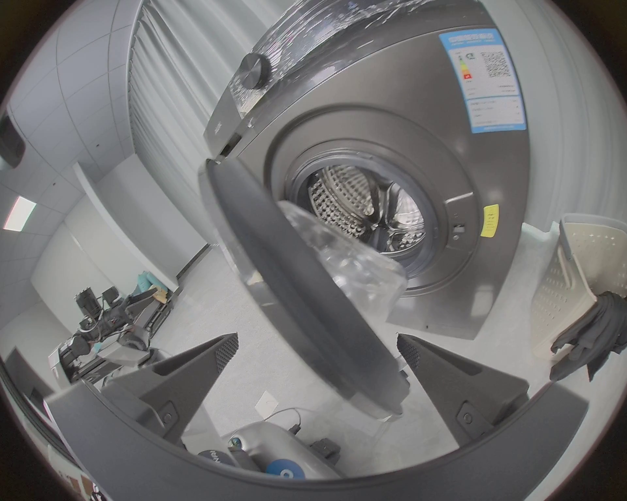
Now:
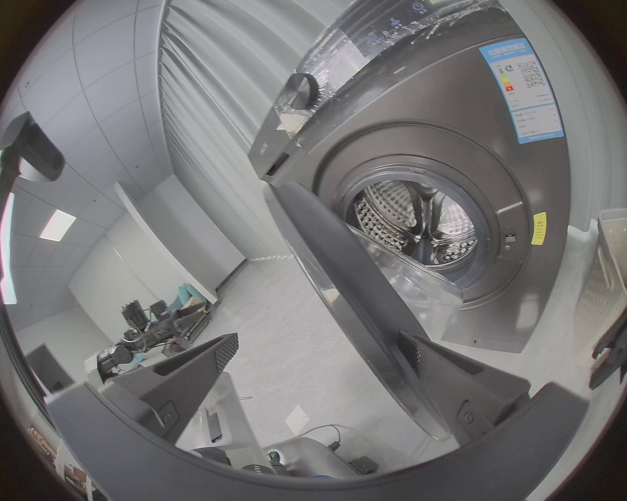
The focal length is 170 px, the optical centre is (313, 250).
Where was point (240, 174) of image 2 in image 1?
[203, 154]
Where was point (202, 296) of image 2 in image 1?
[163, 284]
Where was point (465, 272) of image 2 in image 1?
[414, 258]
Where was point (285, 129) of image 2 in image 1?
[238, 109]
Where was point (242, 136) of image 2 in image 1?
[206, 115]
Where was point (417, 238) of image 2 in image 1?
[374, 226]
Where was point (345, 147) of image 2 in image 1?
[296, 129]
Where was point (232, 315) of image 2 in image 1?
[193, 302]
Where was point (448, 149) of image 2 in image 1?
[397, 136]
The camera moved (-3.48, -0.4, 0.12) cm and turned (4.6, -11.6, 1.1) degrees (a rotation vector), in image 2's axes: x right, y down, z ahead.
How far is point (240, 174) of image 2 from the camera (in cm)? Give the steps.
Match in image 1: (203, 154)
Lens distortion: too large to triangulate
Depth by eye ≈ 146.2 cm
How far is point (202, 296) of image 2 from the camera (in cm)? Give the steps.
Match in image 1: (163, 284)
Lens distortion: too large to triangulate
Depth by eye ≈ 250.6 cm
